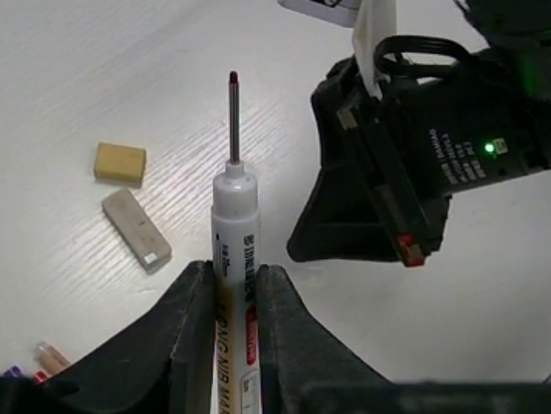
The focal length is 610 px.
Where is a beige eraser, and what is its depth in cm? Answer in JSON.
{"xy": [121, 162], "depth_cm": 40.8}
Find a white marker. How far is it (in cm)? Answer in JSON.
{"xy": [233, 189], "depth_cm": 13.4}
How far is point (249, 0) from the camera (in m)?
0.489
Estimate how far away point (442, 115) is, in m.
0.266
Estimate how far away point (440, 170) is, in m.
0.276
